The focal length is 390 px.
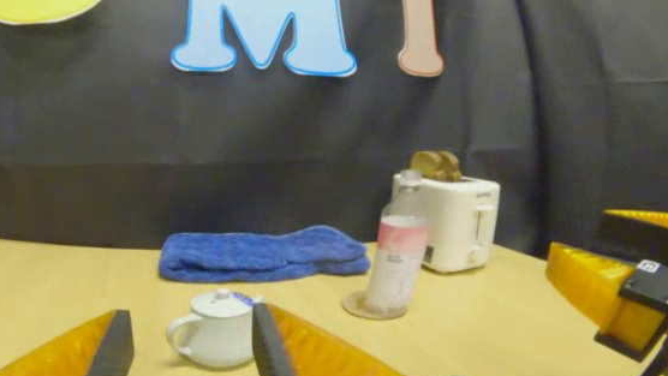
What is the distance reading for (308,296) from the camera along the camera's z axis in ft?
1.89

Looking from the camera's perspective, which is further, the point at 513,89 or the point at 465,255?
the point at 513,89

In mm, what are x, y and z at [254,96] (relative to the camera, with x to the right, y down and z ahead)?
(-152, -204, 723)

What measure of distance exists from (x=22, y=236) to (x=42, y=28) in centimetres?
50.1

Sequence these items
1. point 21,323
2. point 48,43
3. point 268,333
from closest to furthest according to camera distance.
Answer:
point 268,333 < point 21,323 < point 48,43

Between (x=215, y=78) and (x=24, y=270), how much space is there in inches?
21.28

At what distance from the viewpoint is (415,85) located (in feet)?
2.88

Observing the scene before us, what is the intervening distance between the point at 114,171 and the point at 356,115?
1.701 feet

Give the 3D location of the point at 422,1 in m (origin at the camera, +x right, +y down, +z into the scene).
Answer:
(0.267, -0.508, 0.866)

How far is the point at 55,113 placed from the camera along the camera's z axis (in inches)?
22.29

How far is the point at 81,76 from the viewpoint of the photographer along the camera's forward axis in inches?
22.70

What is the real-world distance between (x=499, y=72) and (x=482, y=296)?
0.70 metres

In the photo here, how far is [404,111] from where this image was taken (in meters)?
0.87

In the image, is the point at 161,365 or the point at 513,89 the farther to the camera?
the point at 513,89

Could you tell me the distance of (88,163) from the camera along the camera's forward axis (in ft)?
2.01

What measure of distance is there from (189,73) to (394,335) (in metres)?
0.62

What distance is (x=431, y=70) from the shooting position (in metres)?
0.89

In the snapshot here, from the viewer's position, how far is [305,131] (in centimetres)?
78.0

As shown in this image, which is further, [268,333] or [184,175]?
[184,175]

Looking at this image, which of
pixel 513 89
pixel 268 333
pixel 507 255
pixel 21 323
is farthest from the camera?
pixel 513 89

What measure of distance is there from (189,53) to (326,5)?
0.33 meters

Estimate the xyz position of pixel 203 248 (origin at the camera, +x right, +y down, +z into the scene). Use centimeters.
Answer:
(-23.4, 13.0, 67.5)

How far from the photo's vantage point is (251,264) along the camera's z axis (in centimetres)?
61.7
